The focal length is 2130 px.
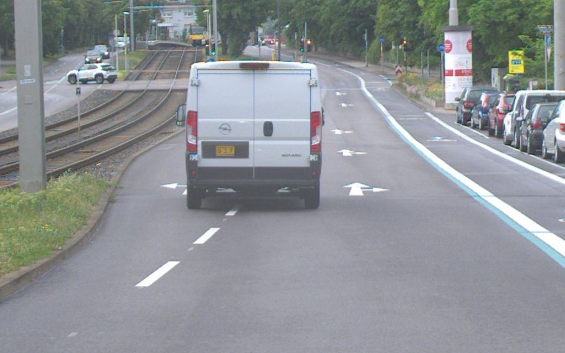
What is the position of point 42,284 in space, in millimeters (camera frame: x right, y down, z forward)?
(-2084, 932, 18601)

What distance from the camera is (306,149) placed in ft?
102

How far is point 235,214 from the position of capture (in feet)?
99.9

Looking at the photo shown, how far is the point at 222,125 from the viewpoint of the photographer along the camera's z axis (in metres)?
30.9

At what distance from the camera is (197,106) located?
3075 centimetres

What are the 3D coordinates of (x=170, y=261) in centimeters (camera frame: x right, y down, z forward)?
(-112, 85, 2152)

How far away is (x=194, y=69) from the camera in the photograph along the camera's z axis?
30.9 m

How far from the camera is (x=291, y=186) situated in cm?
3107

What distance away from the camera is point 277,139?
30959 millimetres

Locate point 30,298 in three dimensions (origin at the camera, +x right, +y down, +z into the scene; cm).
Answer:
(-203, 98, 1727)

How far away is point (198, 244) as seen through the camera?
963 inches

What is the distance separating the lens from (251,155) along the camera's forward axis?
1216 inches
